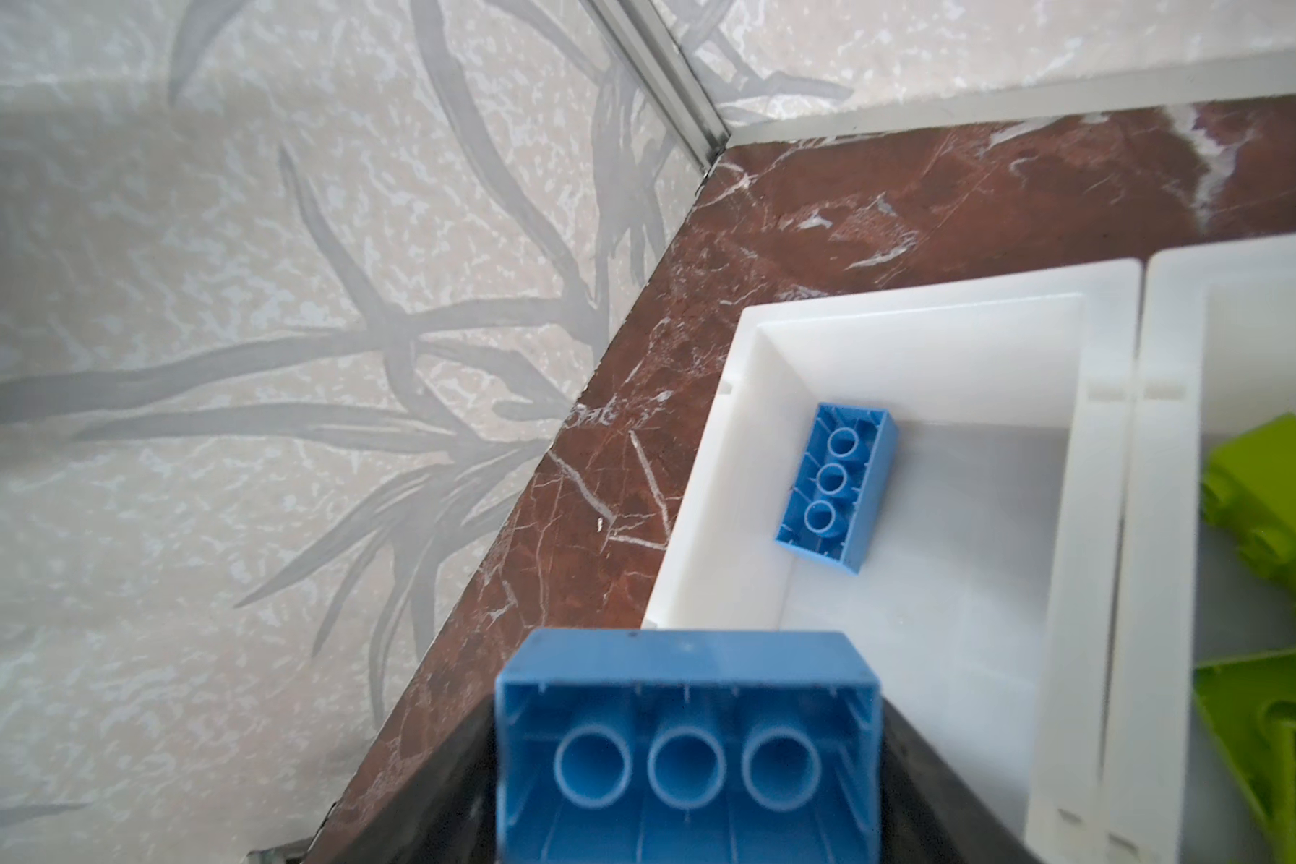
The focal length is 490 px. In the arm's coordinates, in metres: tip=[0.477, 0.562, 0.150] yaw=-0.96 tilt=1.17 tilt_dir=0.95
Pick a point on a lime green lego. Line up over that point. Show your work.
Lime green lego: pixel (1250, 492)
Where the gripper would land: (669, 716)
Offset right in the picture ≈ 0.115 m
Offset up in the picture ≈ 0.048 m
Picture right, in the arm's axes = (cos(yaw), sin(yaw)) = (cos(-0.96), sin(-0.96)) = (0.574, -0.819)
Picture up, in the arm's axes = (-sin(yaw), cos(yaw)) = (0.819, 0.574)
Move = offset right * picture right + offset up * picture up = 0.115 * (0.574, -0.819) + 0.048 * (0.819, 0.574) = (0.105, -0.067) m
New position = tip + move = (0.477, 0.562) + (0.105, -0.067) = (0.582, 0.495) m
Distance to move = sqrt(0.105^2 + (-0.067)^2) = 0.125 m
Lined up already (within 0.02 m)? 0.125 >= 0.02, so no
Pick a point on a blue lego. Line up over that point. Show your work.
Blue lego: pixel (850, 450)
Where the gripper would land: (669, 716)
Offset right in the picture ≈ 0.018 m
Offset up in the picture ≈ 0.099 m
Picture right, in the arm's axes = (cos(yaw), sin(yaw)) = (cos(-0.96), sin(-0.96)) = (0.574, -0.819)
Picture up, in the arm's axes = (-sin(yaw), cos(yaw)) = (0.819, 0.574)
Move = offset right * picture right + offset up * picture up = 0.018 * (0.574, -0.819) + 0.099 * (0.819, 0.574) = (0.091, 0.042) m
New position = tip + move = (0.477, 0.562) + (0.091, 0.042) = (0.568, 0.604) m
Distance to move = sqrt(0.091^2 + 0.042^2) = 0.100 m
Lined up already (within 0.02 m)? 0.100 >= 0.02, so no
